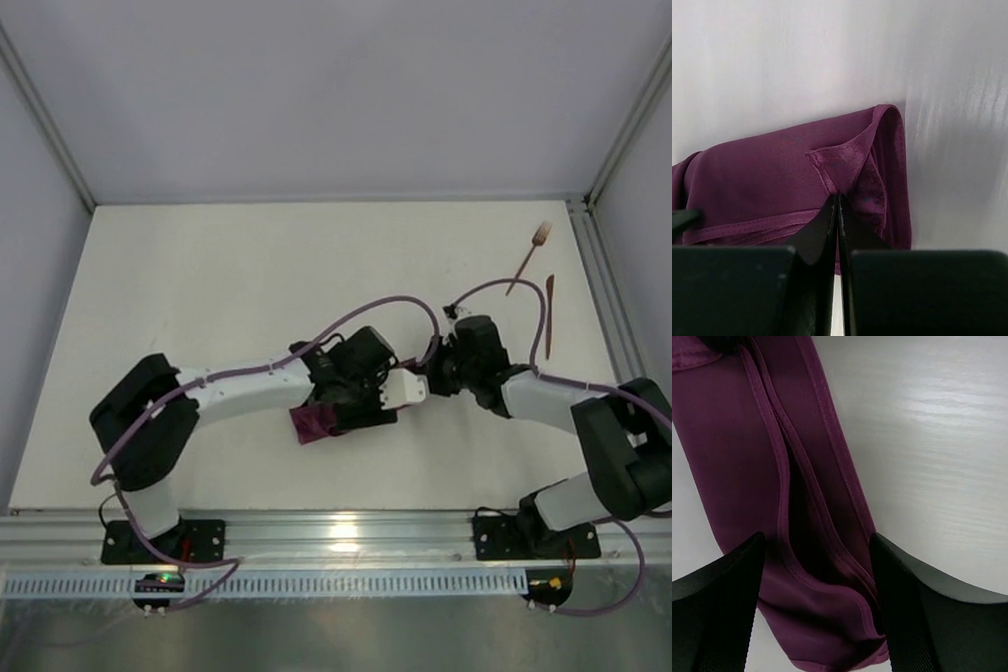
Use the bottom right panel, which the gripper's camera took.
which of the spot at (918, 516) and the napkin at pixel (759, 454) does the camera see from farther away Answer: the spot at (918, 516)
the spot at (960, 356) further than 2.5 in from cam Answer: yes
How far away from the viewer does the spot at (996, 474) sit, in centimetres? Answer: around 16.3 cm
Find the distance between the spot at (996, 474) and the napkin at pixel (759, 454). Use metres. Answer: around 0.135 m
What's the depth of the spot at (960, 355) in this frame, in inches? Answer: around 5.6 in
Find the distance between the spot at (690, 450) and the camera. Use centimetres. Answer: around 15.3 cm
